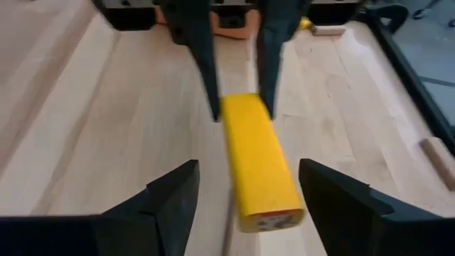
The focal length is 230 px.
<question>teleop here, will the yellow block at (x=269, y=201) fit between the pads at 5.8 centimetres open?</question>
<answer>Yes</answer>
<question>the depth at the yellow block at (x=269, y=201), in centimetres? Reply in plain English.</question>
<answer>In camera coordinates, the yellow block at (x=269, y=201) has a depth of 9 centimetres.</answer>
